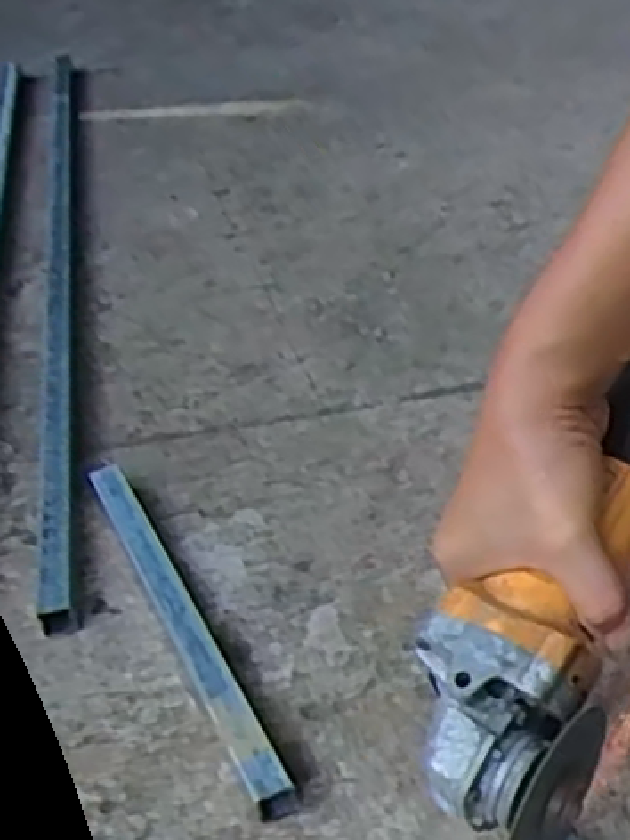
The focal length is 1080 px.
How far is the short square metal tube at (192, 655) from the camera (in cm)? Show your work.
Edge pixels: (102, 466), (284, 814)
Physical size ≈ 22.4 cm
Apparent size = √((284 - 102)² + (814 - 466)²) = 393 px
Distance from the camera = focal length × physical size / apparent size = 1080 × 22.4 / 393 = 61.6 cm
